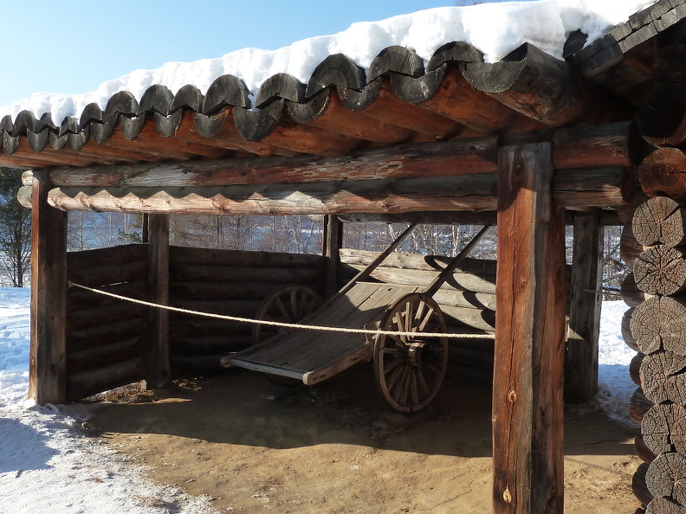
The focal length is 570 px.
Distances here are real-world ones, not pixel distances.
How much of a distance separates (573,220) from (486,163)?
13.9 ft

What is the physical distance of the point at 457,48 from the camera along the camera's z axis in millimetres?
2165

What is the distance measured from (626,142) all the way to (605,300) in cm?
1269

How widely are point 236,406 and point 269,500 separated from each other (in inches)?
87.1

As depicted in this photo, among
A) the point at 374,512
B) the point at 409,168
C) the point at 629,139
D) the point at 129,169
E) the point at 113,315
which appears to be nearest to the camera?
the point at 629,139

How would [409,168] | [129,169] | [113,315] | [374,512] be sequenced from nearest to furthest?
[409,168], [374,512], [129,169], [113,315]

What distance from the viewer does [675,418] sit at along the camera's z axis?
2.33 meters

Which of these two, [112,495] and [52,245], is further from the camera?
[52,245]

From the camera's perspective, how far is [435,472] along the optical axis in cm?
477

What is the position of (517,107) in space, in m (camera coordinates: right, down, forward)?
(0.73, -0.62, 2.36)

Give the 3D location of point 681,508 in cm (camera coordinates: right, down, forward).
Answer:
(137, 102, 232)

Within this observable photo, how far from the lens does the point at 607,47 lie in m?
2.16

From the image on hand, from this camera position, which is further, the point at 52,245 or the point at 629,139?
the point at 52,245

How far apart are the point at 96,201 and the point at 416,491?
155 inches

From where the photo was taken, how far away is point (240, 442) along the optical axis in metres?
5.31

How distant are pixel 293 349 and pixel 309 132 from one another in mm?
3172

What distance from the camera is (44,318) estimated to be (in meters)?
5.89

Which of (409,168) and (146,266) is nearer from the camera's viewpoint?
(409,168)

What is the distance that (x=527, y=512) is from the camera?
283 centimetres

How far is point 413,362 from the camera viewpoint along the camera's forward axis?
5910 mm

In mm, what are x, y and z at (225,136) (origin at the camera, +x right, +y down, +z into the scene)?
(-725, -748, 3528)

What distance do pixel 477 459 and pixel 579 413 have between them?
6.48 ft

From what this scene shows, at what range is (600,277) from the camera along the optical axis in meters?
7.02
